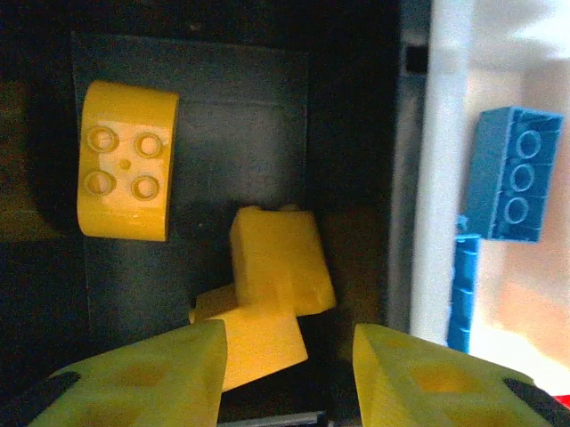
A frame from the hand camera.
To tow the blue brick at pixel column 517, row 173 toward the nearer side edge of the picture, do you pull it left? Answer in JSON. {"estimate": "no"}
Where would you grab the white bin at pixel column 441, row 178, its left or right side, to pull it out toward the nearest side edge of the image? Answer in JSON. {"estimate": "right"}
